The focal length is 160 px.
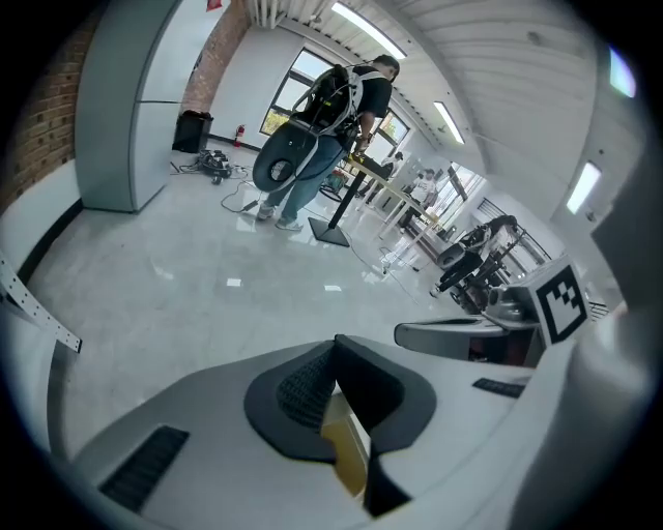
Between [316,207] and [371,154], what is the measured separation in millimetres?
3335

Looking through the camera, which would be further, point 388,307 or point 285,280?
point 388,307

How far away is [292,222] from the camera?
1220 mm

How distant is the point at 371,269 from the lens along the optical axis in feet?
4.941

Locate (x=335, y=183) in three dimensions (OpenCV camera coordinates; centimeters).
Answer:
(4.4, -156.5, 288.6)

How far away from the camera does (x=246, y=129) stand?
7.846 ft

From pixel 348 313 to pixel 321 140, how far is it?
1.099 metres

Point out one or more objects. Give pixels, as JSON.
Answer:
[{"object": "grey cabinet", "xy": [130, 114]}, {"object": "bin", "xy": [348, 447]}, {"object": "backpack", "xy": [321, 135]}]

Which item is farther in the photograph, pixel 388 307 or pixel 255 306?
pixel 388 307

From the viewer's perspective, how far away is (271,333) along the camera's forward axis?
642mm

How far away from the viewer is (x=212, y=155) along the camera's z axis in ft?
4.025

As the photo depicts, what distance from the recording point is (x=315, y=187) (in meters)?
1.049

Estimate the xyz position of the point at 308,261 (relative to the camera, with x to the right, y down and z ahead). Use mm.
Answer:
(-180, -11, 1124)

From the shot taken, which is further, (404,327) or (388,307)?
(388,307)

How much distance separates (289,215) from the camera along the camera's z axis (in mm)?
1151

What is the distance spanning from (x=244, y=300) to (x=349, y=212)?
7.264 feet

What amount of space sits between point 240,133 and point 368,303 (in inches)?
144.89

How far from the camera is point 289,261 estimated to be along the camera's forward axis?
102.7cm
